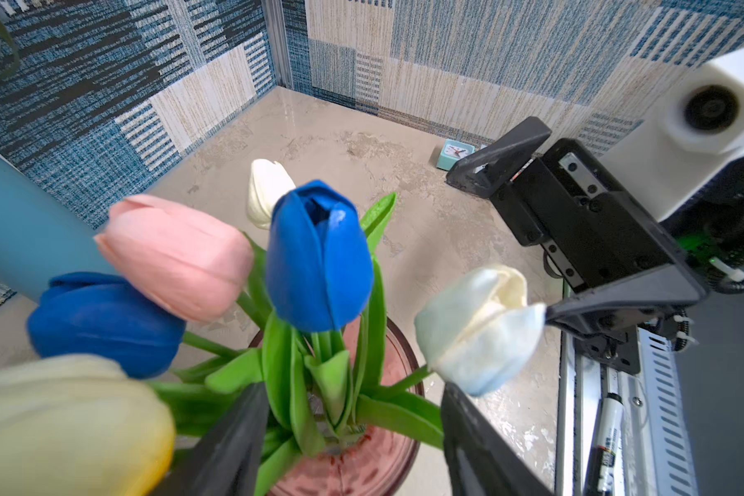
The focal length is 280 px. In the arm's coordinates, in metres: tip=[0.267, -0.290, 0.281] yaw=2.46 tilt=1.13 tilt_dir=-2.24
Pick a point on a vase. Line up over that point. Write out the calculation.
Vase: pixel (361, 470)
Going straight down, the gripper lands at: (351, 448)
Offset right in the image ~ 0.006 m
Offset up in the image ~ -0.017 m
Image right, in the arm's axes = (cos(yaw), sin(yaw)) = (cos(2.46), sin(2.46)) = (-0.777, 0.630)
Image up, in the arm's axes = (-sin(yaw), cos(yaw)) = (-0.630, -0.777)
Move = offset right * image right + offset up * image up = 0.006 * (-0.777, 0.630) + (-0.017) * (-0.630, -0.777) = (0.006, 0.017) m
Goal = tip + move = (0.267, -0.290) + (0.006, 0.017) = (0.273, -0.273) m
Length of the move = sqrt(0.006**2 + 0.017**2) = 0.018 m
Lined up before moving (within 0.02 m)? 0.018 < 0.02, so yes
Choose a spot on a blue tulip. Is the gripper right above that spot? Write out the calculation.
Blue tulip: pixel (94, 315)
Going straight down, the gripper lands at: (351, 448)
Offset right in the image ~ -0.077 m
Offset up in the image ~ 0.019 m
Image right, in the arm's axes = (cos(yaw), sin(yaw)) = (cos(2.46), sin(2.46)) = (-0.777, 0.630)
Image up, in the arm's axes = (-sin(yaw), cos(yaw)) = (-0.630, -0.777)
Move = offset right * image right + offset up * image up = -0.077 * (-0.777, 0.630) + 0.019 * (-0.630, -0.777) = (0.048, -0.063) m
Goal = tip + move = (0.267, -0.290) + (0.048, -0.063) = (0.315, -0.353) m
Length of the move = sqrt(0.048**2 + (-0.063)**2) = 0.079 m
Lined up (within 0.02 m)? 0.079 >= 0.02, so no
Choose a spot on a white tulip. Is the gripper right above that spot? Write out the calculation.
White tulip: pixel (270, 181)
Going straight down, the gripper lands at: (351, 448)
Offset right in the image ~ -0.048 m
Offset up in the image ~ 0.114 m
Image right, in the arm's axes = (cos(yaw), sin(yaw)) = (cos(2.46), sin(2.46)) = (-0.777, 0.630)
Image up, in the arm's axes = (-sin(yaw), cos(yaw)) = (-0.630, -0.777)
Move = offset right * image right + offset up * image up = -0.048 * (-0.777, 0.630) + 0.114 * (-0.630, -0.777) = (-0.035, -0.119) m
Goal = tip + move = (0.267, -0.290) + (-0.035, -0.119) = (0.232, -0.409) m
Length of the move = sqrt((-0.035)**2 + (-0.119)**2) = 0.124 m
Lined up (within 0.02 m)? 0.124 >= 0.02, so no
